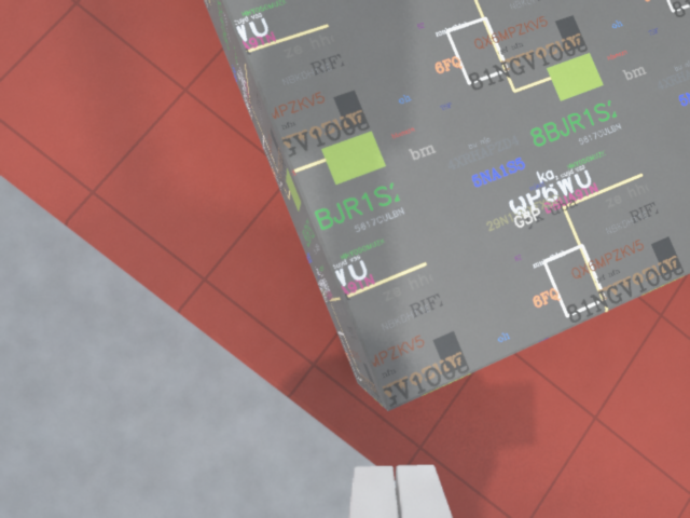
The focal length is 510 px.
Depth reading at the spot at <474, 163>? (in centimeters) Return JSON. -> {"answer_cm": 13.9}
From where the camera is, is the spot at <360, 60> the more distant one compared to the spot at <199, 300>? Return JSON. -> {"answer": false}
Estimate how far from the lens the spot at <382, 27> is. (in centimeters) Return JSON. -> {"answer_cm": 13.9}
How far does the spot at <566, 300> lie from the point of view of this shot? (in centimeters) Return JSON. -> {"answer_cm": 13.9}
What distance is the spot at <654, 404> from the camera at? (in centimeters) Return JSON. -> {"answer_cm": 19.4}
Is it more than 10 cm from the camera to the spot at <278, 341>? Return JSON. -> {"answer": true}
